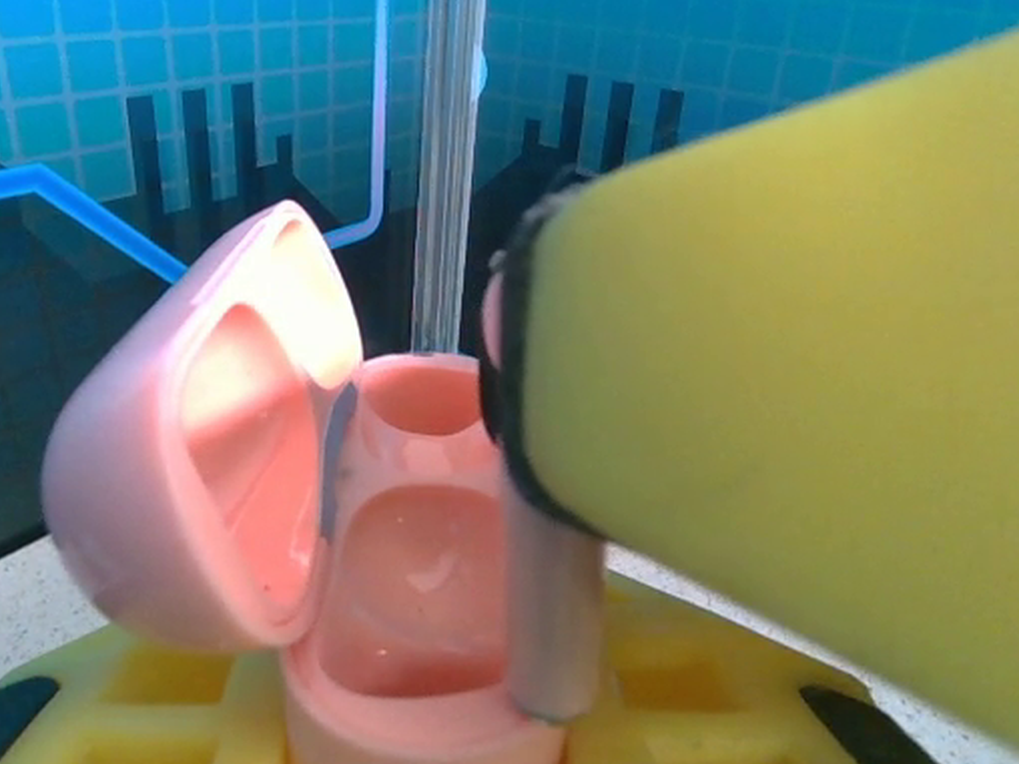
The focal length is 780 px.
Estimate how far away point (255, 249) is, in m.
0.077
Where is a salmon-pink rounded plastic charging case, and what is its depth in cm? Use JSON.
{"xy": [257, 488], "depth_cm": 6.3}
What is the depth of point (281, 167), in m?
0.637
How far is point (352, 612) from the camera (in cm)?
6.1
